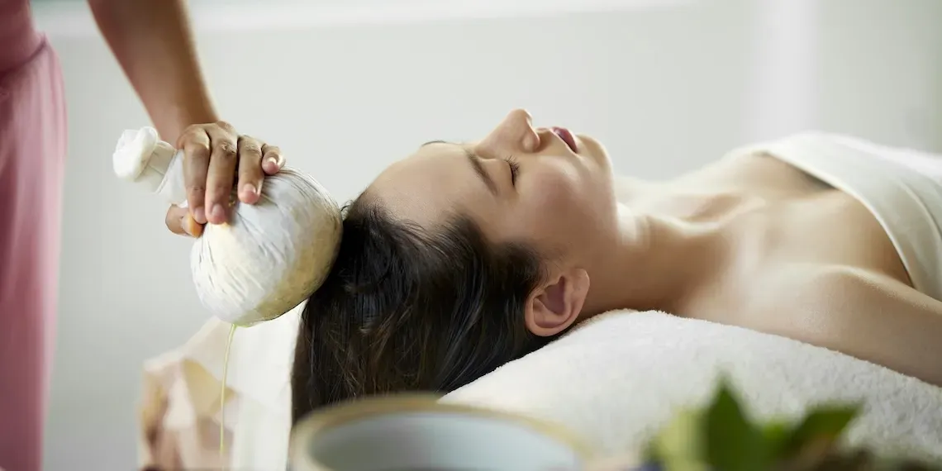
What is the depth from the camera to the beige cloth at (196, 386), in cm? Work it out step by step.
Edges: (215, 318), (215, 470)
Actual span parallel to the image plane ≈ 11.7 cm
Apparent span = 470 − 318 = 152 px
Focal length ≈ 1880 px
Distance = focal length × actual span / apparent span = 1880 × 11.7 / 152 = 144.7 cm
